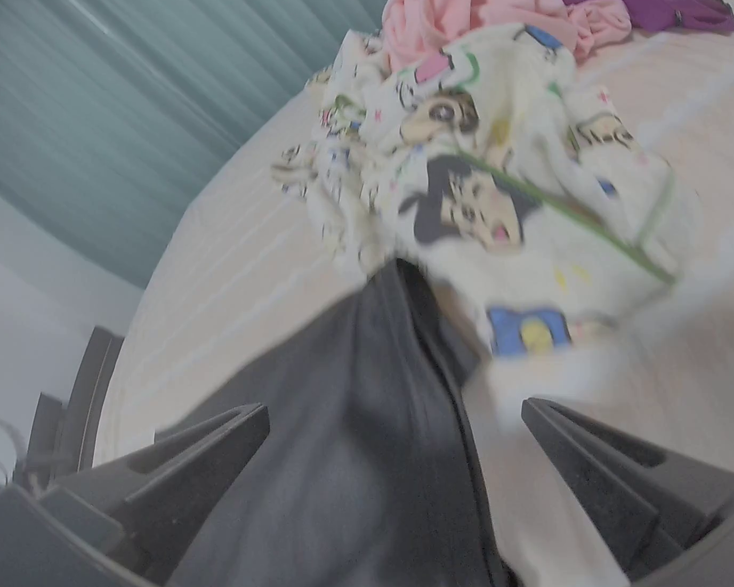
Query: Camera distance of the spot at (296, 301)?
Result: Roughly 21.6 cm from the viewpoint.
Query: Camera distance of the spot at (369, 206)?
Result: Roughly 14.5 cm from the viewpoint.
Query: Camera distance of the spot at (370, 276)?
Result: Roughly 14.5 cm from the viewpoint.
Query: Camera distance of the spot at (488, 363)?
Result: Roughly 11.0 cm from the viewpoint.
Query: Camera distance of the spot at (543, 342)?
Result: Roughly 8.4 cm from the viewpoint.
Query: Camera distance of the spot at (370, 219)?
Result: Roughly 14.8 cm from the viewpoint.
